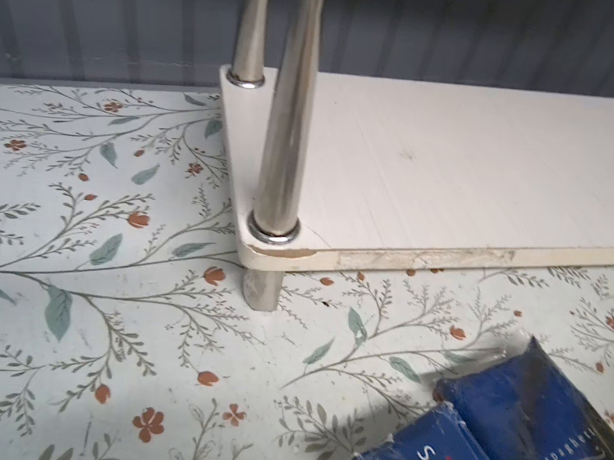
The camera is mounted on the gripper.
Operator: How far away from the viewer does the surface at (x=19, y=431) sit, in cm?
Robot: 21.2 centimetres
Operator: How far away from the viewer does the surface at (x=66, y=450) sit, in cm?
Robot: 21.0 centimetres
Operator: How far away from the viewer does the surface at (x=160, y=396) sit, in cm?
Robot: 24.0 centimetres
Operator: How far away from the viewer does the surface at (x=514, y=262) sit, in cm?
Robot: 29.4 centimetres
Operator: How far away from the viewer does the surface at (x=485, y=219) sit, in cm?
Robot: 30.0 centimetres
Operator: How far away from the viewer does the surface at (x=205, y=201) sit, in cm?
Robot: 35.7 centimetres
